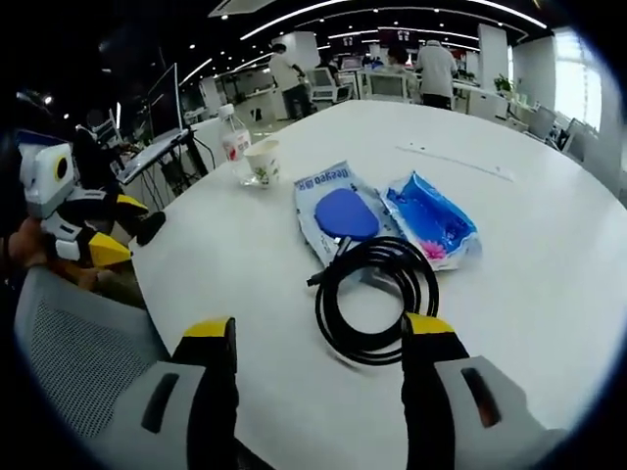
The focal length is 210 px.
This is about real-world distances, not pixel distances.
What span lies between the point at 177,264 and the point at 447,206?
40.0 centimetres

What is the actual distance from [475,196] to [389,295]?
0.248m

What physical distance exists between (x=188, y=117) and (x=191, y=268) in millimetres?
5948

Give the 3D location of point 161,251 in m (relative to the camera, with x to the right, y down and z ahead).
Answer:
(-0.305, 0.038, 0.322)

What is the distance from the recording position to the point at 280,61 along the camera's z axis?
2.508m

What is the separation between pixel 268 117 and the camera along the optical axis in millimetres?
4251

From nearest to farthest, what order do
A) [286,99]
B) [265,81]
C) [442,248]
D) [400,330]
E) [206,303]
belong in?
[400,330]
[442,248]
[206,303]
[286,99]
[265,81]

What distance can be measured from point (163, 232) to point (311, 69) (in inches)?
121.32

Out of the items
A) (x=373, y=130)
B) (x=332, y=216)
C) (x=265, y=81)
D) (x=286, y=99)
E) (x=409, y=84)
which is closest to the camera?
(x=332, y=216)

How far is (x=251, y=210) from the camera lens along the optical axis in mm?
352

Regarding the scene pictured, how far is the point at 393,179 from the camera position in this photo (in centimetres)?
34.4

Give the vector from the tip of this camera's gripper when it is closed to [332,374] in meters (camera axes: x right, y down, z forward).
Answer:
(0.002, 0.070, 0.023)

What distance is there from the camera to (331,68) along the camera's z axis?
85.97 inches

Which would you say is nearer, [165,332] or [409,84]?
[165,332]

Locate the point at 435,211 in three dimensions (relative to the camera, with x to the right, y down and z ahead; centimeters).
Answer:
(14.4, -2.4, 22.3)

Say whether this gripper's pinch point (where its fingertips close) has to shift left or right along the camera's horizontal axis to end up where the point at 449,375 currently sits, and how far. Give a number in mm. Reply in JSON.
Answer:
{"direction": "right", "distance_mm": 33}

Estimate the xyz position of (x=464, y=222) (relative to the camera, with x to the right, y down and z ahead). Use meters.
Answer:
(0.160, -0.010, 0.183)

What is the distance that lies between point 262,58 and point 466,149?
615.0cm

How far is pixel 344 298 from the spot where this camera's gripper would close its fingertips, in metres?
0.081

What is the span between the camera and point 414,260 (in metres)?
0.183

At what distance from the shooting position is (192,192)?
473 millimetres

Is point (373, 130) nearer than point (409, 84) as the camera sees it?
Yes

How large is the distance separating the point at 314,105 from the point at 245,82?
3071 millimetres

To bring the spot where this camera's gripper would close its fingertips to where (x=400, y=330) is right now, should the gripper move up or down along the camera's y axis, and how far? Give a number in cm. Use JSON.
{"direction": "down", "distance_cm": 3.3}

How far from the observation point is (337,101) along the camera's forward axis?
2.489 meters

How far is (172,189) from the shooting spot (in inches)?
59.27

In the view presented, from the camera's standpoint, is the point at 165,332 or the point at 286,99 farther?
the point at 286,99
